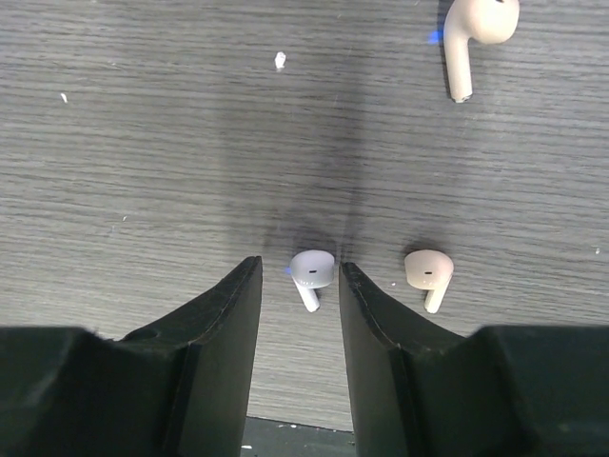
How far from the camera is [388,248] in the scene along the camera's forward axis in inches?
5.79

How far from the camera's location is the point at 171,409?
59mm

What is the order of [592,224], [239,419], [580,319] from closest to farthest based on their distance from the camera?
1. [239,419]
2. [592,224]
3. [580,319]

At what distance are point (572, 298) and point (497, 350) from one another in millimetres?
147

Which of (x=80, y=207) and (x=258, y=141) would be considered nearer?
(x=258, y=141)

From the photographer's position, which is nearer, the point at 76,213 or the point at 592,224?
the point at 592,224

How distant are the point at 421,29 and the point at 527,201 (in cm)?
7.0

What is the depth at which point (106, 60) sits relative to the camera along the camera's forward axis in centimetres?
12.4

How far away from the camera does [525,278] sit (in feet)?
0.480

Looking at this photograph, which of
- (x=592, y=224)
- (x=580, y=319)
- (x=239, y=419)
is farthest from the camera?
(x=580, y=319)

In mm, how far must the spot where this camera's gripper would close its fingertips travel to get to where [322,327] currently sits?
37

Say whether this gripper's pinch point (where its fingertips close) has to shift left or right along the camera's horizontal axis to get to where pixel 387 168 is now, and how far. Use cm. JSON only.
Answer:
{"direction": "right", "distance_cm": 3.2}

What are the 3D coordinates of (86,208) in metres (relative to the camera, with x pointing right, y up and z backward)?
(-0.092, 0.008, -0.155)

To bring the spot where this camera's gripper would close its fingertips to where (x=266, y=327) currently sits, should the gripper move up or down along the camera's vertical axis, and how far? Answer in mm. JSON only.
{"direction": "down", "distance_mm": 29}

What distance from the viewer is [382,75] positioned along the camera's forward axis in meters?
0.117

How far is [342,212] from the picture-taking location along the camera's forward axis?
14.2cm

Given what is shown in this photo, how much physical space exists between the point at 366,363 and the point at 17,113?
0.152 metres

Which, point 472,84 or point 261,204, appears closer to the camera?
point 472,84

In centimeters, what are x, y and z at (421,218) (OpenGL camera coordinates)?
(4.3, 0.4, -13.9)

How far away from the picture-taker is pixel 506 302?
153 mm

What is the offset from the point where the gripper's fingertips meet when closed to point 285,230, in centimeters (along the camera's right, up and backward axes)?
(-0.5, 1.7, 0.1)

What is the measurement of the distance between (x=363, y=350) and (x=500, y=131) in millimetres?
85

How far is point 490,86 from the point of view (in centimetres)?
11.4

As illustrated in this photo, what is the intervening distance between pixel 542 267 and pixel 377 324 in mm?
96

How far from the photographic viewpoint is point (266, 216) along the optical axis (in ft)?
0.481

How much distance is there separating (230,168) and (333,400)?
13.4 centimetres

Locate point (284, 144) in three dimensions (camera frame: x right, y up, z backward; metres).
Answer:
(-0.008, 0.030, -0.131)
